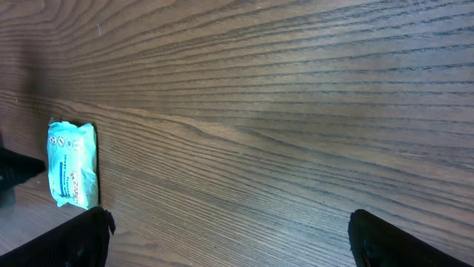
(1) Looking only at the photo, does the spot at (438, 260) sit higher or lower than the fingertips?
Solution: lower
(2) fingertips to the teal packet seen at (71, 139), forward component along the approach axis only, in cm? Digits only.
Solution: 19.0
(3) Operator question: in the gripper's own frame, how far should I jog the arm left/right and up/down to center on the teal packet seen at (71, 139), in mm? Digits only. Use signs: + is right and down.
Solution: [-203, 59]
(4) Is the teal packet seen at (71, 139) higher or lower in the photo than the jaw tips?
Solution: higher
